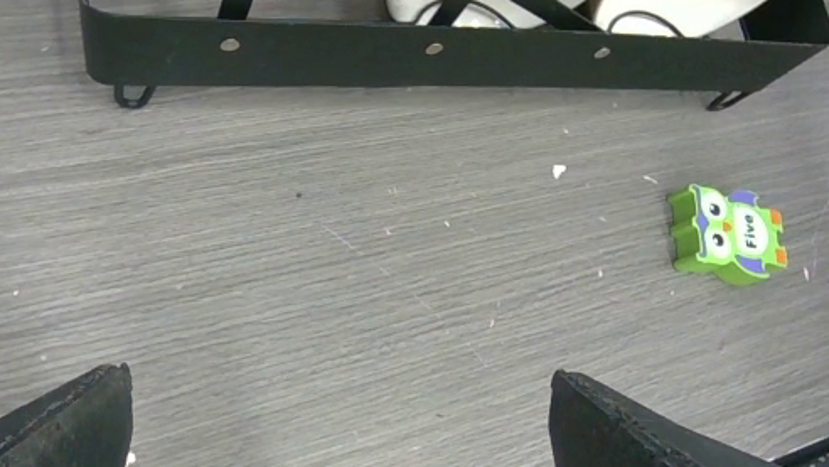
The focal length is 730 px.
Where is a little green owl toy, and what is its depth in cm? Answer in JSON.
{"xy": [725, 226], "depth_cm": 42.0}
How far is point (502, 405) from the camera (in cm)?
36.5
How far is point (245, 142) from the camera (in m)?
0.356
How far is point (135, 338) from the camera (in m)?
0.316
